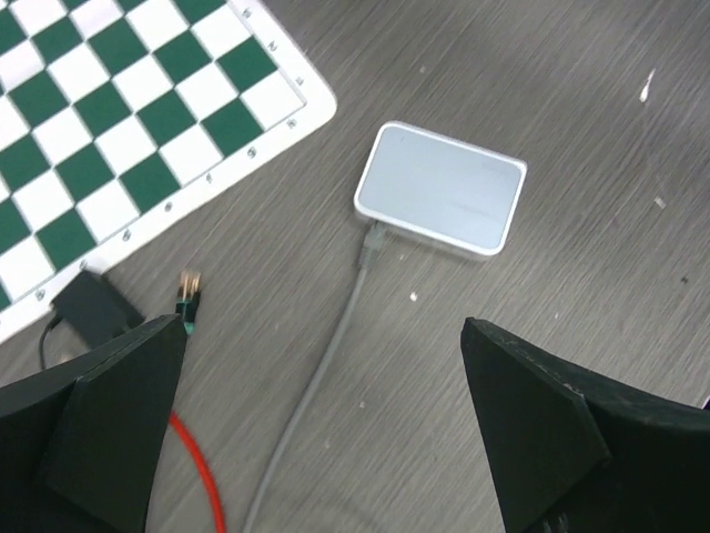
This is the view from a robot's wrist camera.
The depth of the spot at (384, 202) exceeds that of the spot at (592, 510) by 244 millimeters.
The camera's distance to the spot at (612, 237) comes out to 341 millimeters.
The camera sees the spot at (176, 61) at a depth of 366 millimeters.
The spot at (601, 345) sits 327 millimeters from the camera.
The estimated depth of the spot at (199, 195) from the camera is 346 millimeters.
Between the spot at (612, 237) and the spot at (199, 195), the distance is 296 millimeters.
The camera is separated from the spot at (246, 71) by 364 millimeters.
